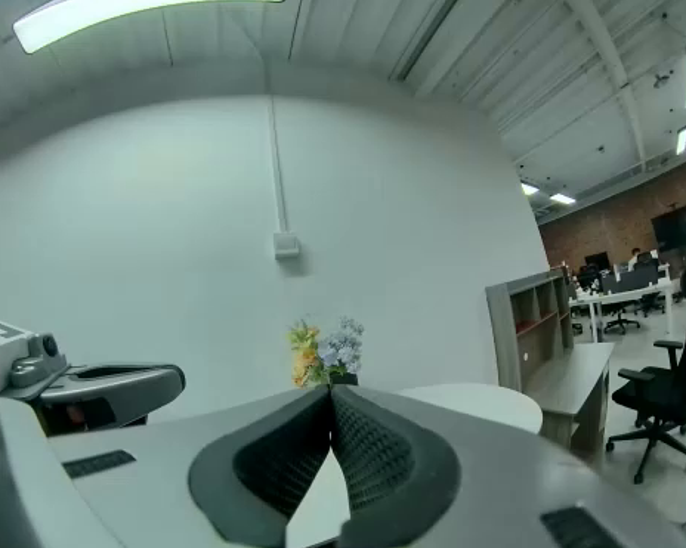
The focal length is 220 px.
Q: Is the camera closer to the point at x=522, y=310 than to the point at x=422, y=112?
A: Yes.
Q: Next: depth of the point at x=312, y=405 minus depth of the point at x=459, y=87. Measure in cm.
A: -149.2
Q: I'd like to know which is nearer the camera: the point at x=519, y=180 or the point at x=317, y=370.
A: point at x=317, y=370
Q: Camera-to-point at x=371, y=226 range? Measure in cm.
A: 99.3
